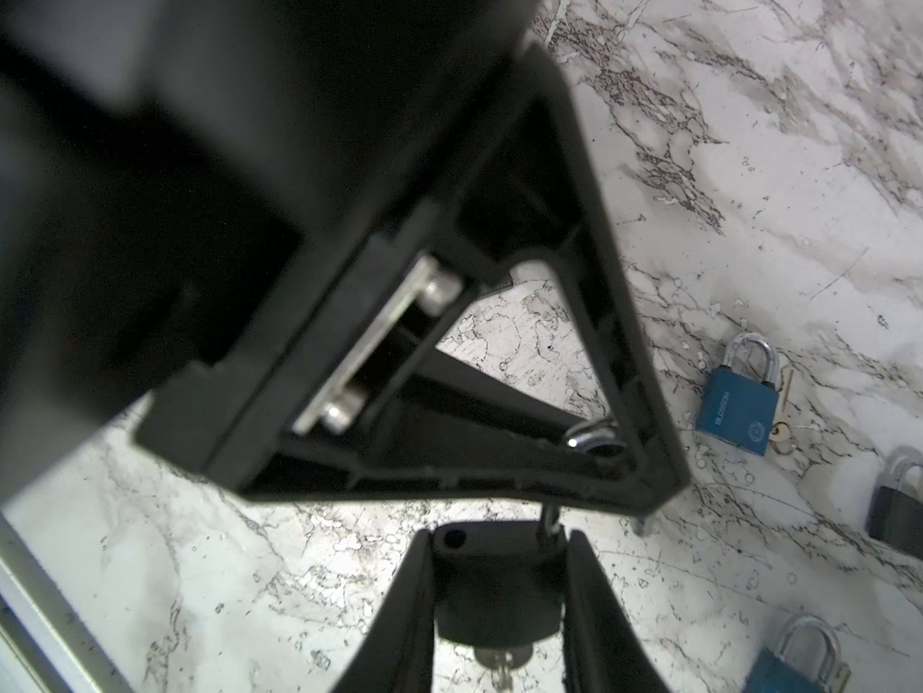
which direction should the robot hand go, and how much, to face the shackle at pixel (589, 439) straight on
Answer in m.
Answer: Right 0.019 m, up 0.031 m.
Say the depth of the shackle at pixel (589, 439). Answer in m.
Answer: About 0.083 m.
